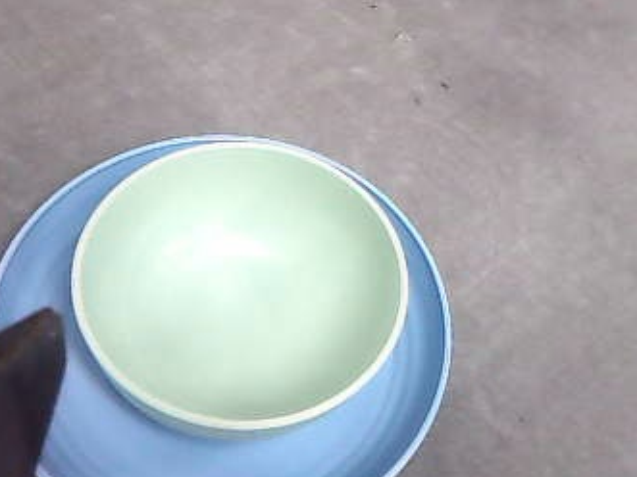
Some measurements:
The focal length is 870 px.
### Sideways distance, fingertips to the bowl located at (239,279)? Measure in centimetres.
left: 7.3 cm

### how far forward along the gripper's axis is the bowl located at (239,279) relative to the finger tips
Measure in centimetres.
25.6 cm

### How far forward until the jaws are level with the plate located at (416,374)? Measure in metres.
0.213 m

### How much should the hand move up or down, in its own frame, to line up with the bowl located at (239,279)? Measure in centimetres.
down: 14.5 cm

